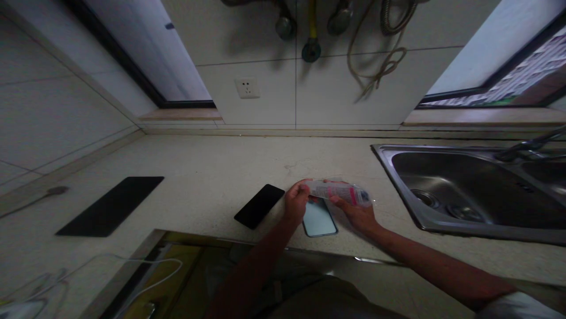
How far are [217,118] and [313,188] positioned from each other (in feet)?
2.165

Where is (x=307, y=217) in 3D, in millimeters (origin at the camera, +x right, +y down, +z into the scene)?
(73, 203, 369)

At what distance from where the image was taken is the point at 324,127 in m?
0.641

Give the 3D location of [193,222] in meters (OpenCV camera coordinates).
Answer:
(-0.244, 0.232, 0.383)

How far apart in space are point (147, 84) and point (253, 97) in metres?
0.707

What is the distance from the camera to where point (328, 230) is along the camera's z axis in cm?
33.5

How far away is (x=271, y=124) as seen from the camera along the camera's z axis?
26.41 inches

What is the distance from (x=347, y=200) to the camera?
0.282 metres

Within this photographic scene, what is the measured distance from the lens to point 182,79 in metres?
0.831

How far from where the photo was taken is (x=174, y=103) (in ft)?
2.803

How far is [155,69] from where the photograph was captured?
2.525 feet

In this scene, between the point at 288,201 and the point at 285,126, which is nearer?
the point at 288,201

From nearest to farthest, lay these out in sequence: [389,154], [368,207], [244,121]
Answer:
[368,207], [389,154], [244,121]

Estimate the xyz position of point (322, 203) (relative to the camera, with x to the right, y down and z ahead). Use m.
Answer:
(0.117, 0.163, 0.388)

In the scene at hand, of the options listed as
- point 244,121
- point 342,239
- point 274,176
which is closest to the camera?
point 342,239

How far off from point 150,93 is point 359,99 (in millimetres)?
1107

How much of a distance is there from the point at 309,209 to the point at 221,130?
0.663m

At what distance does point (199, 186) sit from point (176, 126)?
558 mm

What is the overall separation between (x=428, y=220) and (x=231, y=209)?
51.9cm

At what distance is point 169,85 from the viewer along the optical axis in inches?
32.45

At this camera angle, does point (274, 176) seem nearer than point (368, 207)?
No

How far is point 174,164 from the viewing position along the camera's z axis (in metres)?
0.596

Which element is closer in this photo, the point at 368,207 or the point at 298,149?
the point at 368,207
